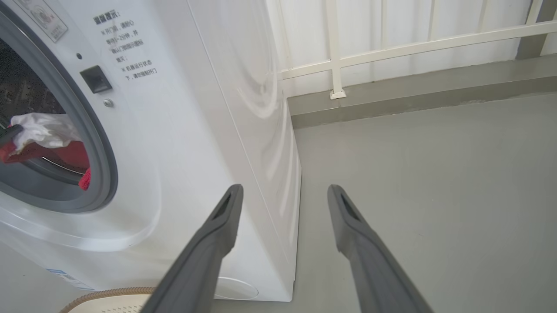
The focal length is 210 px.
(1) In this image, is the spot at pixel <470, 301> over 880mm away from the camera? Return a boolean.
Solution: False
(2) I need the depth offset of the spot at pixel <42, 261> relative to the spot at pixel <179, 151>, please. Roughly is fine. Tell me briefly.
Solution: Around 250mm deeper.
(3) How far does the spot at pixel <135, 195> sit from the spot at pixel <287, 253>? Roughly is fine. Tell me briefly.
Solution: The distance is about 287mm.
